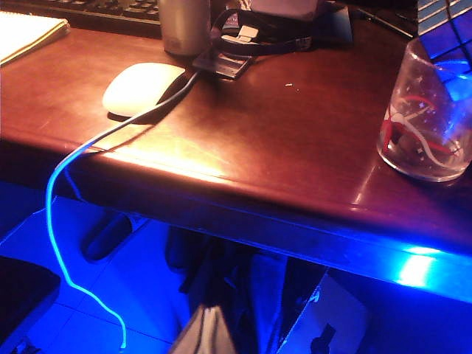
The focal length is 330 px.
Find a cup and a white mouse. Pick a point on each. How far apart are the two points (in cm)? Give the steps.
Cup: pixel (425, 136), depth ≈ 24.8 cm
White mouse: pixel (138, 88), depth ≈ 34.5 cm
Gap across the image ≈ 24.9 cm
Depth gap = 34.5 − 24.8 = 9.7 cm
Straight-line distance = √(gap across the image² + depth gap²) = √(24.9² + 9.7²) = 26.7 cm
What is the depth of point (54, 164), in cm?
29.9
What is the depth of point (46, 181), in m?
0.32
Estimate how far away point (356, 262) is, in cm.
26.4
